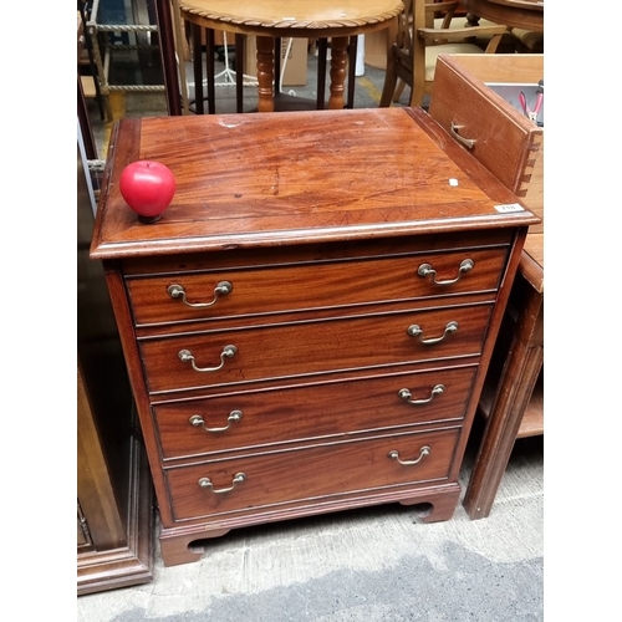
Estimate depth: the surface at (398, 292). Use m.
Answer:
1.34 metres
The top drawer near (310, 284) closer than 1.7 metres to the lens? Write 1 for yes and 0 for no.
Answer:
1
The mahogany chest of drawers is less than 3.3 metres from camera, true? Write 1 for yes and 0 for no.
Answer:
1
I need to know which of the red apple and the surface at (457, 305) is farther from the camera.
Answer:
the surface at (457, 305)
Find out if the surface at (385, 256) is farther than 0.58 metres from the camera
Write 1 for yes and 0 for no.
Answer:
1
